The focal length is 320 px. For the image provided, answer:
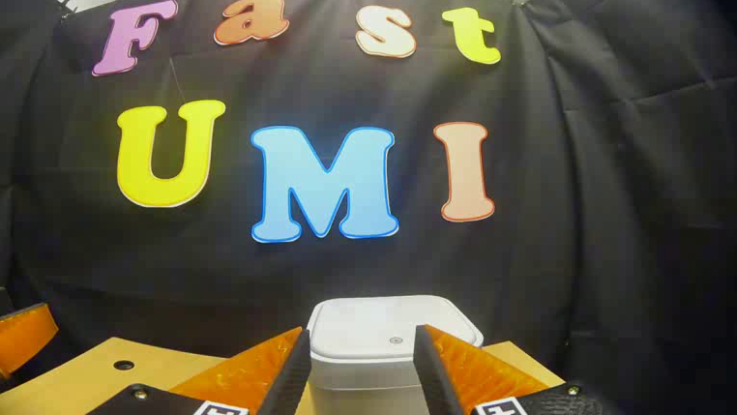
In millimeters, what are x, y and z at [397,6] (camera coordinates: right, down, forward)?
(100, -756, 812)

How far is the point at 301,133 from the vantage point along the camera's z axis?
71.8 cm

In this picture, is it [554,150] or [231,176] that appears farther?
[554,150]

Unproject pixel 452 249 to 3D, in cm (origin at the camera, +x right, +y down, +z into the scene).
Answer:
(21.9, 12.4, 77.7)

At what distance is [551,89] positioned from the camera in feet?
2.724

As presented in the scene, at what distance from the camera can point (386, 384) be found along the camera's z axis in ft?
0.886

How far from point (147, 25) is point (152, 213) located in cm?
64.7

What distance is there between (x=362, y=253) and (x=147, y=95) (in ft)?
2.419

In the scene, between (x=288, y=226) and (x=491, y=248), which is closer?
(x=288, y=226)

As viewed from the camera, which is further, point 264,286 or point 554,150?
point 554,150

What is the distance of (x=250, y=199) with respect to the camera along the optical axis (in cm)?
67.8

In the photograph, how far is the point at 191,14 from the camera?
619 mm

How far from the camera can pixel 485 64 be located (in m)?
0.839

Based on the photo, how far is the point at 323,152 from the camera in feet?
2.410

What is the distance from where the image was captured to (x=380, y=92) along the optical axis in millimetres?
778

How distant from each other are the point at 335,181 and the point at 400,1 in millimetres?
747

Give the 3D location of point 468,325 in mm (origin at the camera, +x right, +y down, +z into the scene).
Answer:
(130, 174, 357)

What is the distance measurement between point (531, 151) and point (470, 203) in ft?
0.914

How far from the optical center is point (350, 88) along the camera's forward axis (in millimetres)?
761

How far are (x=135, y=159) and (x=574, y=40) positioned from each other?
1.402 metres

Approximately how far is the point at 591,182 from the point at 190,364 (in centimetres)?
121.2
